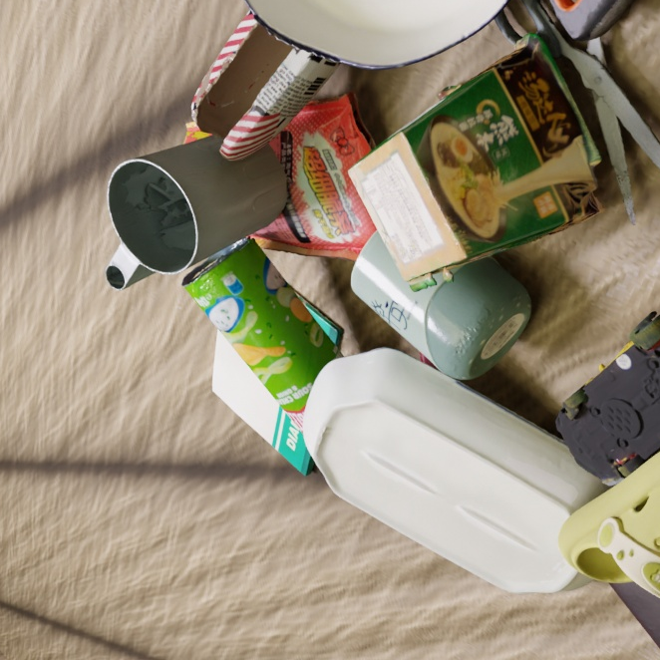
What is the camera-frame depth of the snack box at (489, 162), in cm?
54.8
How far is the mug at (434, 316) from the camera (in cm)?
64.7
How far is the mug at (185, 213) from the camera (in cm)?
67.9
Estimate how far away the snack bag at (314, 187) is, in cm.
72.5
